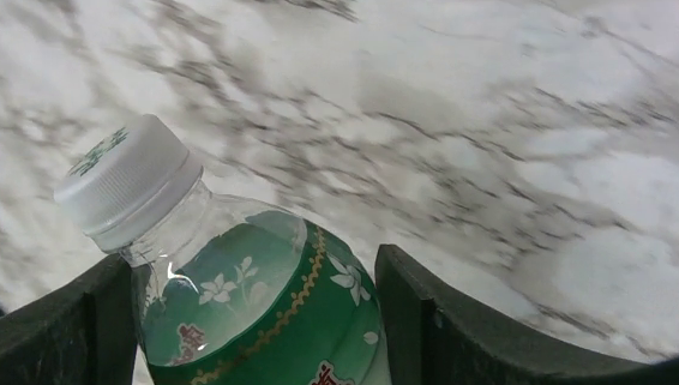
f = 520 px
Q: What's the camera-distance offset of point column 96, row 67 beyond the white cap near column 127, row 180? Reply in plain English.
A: It's 24 centimetres deeper.
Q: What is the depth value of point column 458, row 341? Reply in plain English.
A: The depth is 8 centimetres.
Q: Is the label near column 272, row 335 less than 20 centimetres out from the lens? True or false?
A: True
